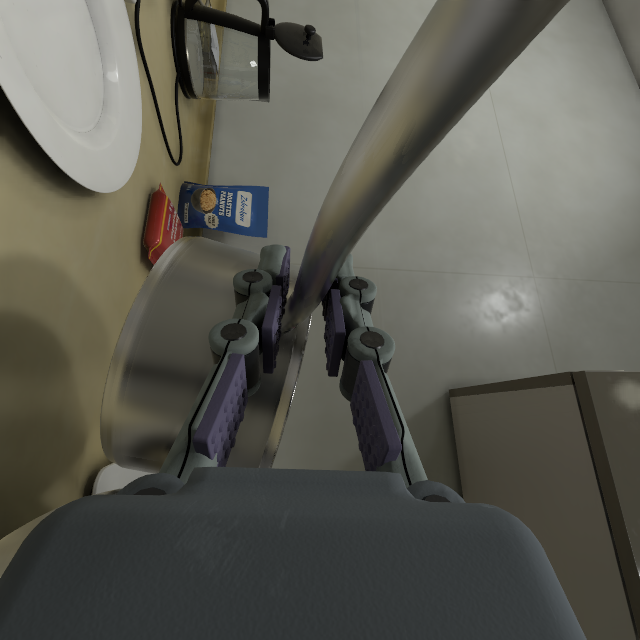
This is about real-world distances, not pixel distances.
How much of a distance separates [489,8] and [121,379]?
0.590ft

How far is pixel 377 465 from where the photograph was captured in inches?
3.07

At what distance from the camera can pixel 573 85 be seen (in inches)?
45.01

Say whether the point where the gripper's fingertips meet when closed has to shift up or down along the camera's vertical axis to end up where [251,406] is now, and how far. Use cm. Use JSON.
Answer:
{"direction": "down", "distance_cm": 6.0}

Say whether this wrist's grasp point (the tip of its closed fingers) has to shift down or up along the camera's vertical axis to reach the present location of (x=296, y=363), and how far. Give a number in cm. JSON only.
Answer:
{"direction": "down", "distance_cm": 3.7}

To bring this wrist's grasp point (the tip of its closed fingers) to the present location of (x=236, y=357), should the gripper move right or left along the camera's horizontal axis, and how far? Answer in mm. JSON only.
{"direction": "left", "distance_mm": 17}

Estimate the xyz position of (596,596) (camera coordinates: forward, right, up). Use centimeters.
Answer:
(39.0, 34.4, -34.4)

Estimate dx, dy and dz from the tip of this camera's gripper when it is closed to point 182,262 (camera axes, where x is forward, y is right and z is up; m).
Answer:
(0.040, -0.072, 0.019)

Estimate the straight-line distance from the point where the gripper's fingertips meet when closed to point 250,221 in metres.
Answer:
0.622

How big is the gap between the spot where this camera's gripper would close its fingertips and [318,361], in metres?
0.571

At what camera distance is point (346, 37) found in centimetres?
103.0

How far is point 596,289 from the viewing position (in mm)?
882

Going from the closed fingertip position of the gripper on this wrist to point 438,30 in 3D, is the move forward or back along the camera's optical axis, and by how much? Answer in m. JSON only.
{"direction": "back", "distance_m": 0.093}

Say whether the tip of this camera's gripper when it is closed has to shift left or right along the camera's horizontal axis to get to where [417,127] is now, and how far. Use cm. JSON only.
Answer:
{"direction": "right", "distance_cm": 2.3}

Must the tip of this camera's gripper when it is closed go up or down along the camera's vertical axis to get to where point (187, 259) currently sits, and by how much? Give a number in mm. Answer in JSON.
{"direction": "up", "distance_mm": 21}

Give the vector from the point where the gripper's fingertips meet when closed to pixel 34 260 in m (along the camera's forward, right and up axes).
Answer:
(0.134, -0.242, 0.038)

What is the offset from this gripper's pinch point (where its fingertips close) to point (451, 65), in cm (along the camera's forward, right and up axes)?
(-9.4, 2.6, 2.3)

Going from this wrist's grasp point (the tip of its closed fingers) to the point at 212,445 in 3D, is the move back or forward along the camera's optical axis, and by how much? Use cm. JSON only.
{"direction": "back", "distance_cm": 6.7}
